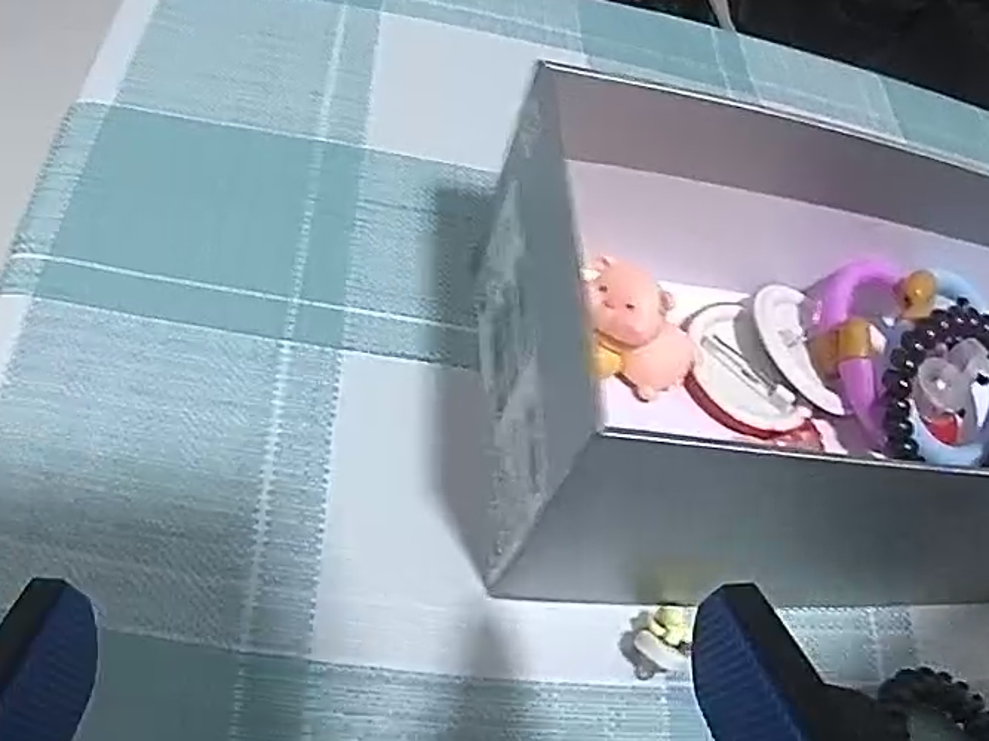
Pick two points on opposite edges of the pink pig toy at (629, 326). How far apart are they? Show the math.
True size: about 3.6 cm
Edge pixels: (596, 257), (661, 392)
Size in pixels = sqrt((661 - 596)^2 + (392 - 257)^2) = 150 px
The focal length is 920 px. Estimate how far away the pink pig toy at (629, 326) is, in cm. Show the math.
Distance from the camera = focal length * true size / size in pixels = 920 * 3.6 / 150 = 22.1 cm
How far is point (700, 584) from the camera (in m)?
0.17
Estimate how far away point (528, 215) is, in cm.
18.2
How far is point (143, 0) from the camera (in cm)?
27.4
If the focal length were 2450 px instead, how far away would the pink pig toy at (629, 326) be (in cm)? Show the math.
Distance from the camera = focal length * true size / size in pixels = 2450 * 3.6 / 150 = 58.8 cm
